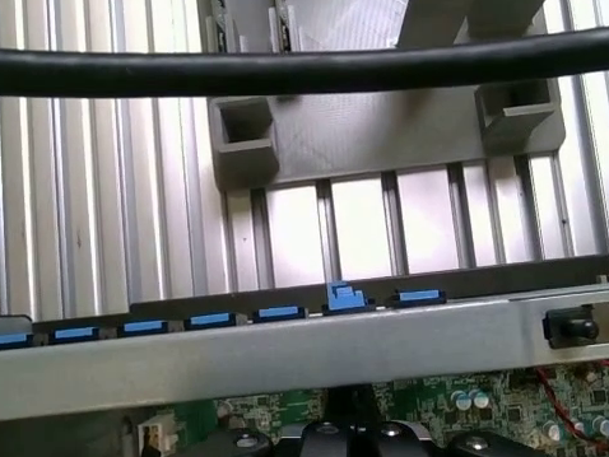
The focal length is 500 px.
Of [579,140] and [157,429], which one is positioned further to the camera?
[579,140]

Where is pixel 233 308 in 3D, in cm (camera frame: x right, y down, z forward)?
(-3.9, 4.5, 27.8)

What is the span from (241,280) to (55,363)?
0.174m

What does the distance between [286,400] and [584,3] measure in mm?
300

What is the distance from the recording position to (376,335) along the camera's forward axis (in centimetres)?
11.9

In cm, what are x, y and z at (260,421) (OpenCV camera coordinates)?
(-2.4, 10.4, 26.3)

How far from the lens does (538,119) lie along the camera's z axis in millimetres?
269

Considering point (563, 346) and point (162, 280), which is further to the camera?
point (162, 280)

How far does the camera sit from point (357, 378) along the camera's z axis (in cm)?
11.7

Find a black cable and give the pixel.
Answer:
[310,68]

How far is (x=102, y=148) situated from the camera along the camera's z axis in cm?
31.2

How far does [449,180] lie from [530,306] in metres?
0.190

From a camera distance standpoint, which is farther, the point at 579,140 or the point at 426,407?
the point at 579,140

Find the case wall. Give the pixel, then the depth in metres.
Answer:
(284, 354), 0.119 metres

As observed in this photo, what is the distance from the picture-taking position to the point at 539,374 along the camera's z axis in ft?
0.841

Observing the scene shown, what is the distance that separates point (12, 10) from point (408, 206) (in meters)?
0.279

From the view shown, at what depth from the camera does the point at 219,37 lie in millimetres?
288

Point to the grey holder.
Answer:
[386, 131]

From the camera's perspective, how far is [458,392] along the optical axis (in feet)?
0.852

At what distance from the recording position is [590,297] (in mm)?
120

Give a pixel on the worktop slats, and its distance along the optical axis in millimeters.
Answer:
(55, 182), 309 millimeters
